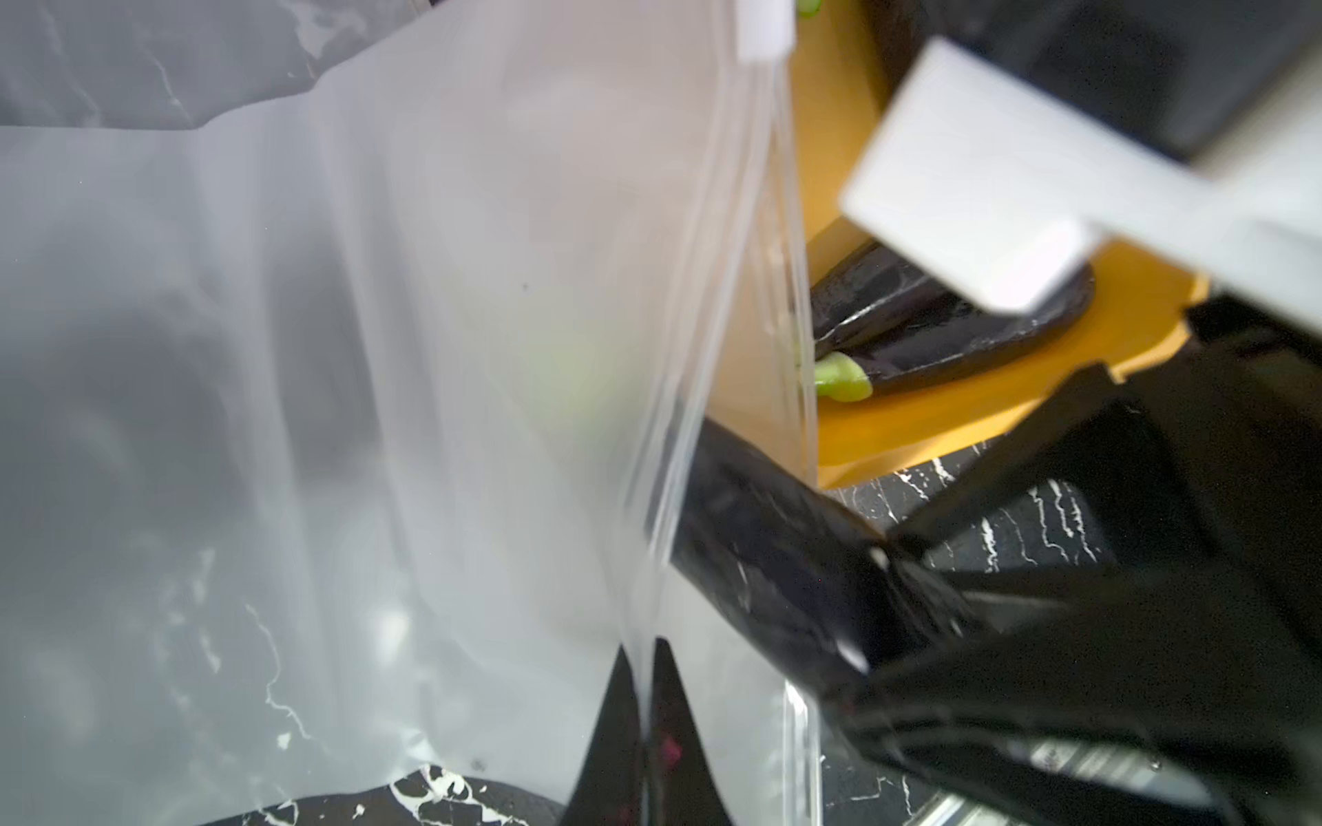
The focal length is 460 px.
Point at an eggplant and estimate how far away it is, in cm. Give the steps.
Location: (952, 342)
Endpoints: (944, 300), (968, 375)
Size in the image = √((968 − 944)² + (375 − 300)²) = 79 px
Physical size ≈ 3.5 cm
Depth = focal length × physical size ÷ size in the image = 460 × 3.5 ÷ 79 = 20.4 cm
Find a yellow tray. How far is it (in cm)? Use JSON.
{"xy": [883, 434], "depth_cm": 18.4}
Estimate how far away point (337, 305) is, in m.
0.188
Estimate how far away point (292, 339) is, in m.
0.187
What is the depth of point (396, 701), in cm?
19.7
